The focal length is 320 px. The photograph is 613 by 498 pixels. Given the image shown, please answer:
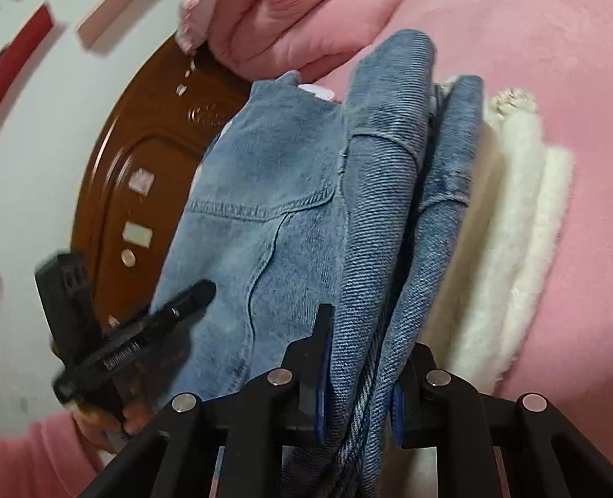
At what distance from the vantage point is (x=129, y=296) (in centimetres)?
95.1

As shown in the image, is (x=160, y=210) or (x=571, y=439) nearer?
(x=571, y=439)

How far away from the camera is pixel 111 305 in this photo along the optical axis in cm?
92.7

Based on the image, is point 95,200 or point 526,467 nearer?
point 526,467

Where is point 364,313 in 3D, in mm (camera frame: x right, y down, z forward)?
(16, 19, 88)

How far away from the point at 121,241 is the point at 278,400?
41.28 inches

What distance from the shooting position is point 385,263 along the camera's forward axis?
9.2 centimetres

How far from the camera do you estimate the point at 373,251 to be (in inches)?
3.64

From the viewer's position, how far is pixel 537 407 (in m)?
0.056

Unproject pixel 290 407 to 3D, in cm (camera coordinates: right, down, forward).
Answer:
(-0.5, 4.0, 7.2)

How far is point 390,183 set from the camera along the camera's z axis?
93 mm

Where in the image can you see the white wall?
[64, 58]

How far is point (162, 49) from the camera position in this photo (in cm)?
88.1

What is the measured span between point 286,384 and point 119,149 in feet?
3.511

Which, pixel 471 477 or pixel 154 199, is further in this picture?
pixel 154 199

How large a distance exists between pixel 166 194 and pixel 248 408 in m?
1.029

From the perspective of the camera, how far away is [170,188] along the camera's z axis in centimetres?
96.8

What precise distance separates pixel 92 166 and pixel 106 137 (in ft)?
0.342
